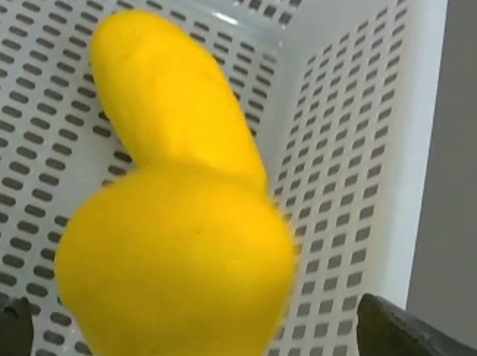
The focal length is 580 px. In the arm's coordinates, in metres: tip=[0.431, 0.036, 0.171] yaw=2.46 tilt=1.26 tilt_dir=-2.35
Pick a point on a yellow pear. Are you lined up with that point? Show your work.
Yellow pear: at (181, 309)
Where the gripper would land if lowered vertically: (141, 353)
Error right in the picture ≈ 0.011 m
Error up in the picture ≈ 0.014 m
Picture right, in the arm's axes = (cos(yaw), sin(yaw)) = (cos(2.46), sin(2.46)) = (-0.777, 0.630)
Picture up, in the arm's axes = (-sin(yaw), cos(yaw)) = (-0.630, -0.777)
Move = error right · picture right + error up · picture up = 0.011 · (-0.777, 0.630) + 0.014 · (-0.630, -0.777) = (-0.017, -0.004) m
Goal = tip + move = (0.431, 0.036) + (-0.017, -0.004) = (0.414, 0.032) m
Distance to move = √((-0.017)² + (-0.004)²) = 0.017 m
Lined up (within 0.02 m)? 0.017 < 0.02, so yes
